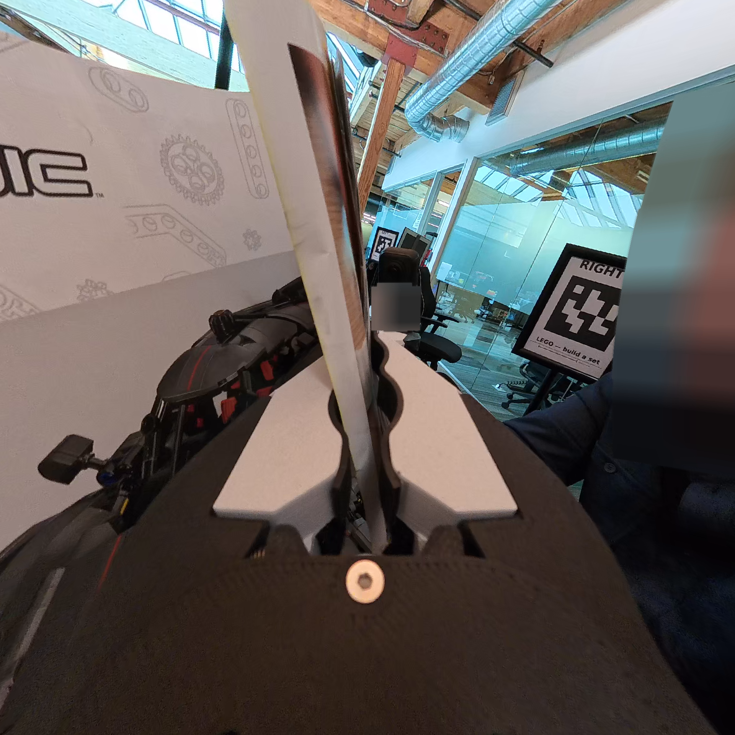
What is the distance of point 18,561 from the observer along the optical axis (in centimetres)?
6.9

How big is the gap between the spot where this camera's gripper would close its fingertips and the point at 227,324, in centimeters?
6.6

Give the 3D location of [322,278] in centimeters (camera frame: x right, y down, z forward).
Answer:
(-1.1, -2.2, 7.7)

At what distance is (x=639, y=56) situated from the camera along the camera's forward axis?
80.69 inches

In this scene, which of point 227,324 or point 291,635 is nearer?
point 291,635

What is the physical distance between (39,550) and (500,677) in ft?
0.33

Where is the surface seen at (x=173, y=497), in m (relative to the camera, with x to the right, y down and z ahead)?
(-0.041, 0.028, 0.066)

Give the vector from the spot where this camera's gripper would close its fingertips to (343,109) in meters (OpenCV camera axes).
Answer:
(-0.007, -0.062, -0.059)

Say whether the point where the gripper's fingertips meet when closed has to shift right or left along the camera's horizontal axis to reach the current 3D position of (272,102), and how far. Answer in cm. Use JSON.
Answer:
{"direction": "left", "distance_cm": 1.8}

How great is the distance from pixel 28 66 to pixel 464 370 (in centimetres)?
386.9

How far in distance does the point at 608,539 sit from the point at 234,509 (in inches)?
23.99

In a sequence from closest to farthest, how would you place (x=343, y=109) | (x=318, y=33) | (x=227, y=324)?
1. (x=318, y=33)
2. (x=343, y=109)
3. (x=227, y=324)

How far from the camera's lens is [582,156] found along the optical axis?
2460 millimetres

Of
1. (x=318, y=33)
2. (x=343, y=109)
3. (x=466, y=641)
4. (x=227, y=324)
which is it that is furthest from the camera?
(x=227, y=324)

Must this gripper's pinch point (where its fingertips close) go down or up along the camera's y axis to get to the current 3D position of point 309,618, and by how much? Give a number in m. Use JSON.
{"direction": "down", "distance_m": 0.052}

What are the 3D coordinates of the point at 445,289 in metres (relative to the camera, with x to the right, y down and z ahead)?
(1.039, -1.044, 4.134)

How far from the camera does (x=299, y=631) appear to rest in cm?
4.4

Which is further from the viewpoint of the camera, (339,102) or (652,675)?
(339,102)

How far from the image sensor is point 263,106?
0.06 meters

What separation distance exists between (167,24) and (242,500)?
7056 mm

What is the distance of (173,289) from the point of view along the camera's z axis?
0.16 metres

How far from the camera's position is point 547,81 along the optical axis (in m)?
2.86

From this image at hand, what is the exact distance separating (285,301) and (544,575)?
0.17 metres

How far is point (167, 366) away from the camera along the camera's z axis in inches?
5.97

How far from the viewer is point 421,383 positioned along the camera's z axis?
0.10 m
